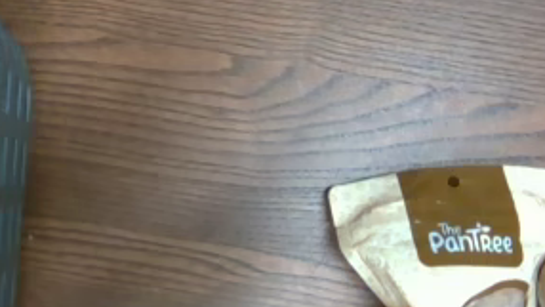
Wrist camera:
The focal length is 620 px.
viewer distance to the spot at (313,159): 0.41 m
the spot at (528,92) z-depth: 0.42 m
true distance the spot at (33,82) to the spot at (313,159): 0.19 m
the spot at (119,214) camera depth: 0.40 m
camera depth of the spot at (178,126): 0.41 m
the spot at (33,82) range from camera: 0.40 m
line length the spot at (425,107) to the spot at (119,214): 0.21 m
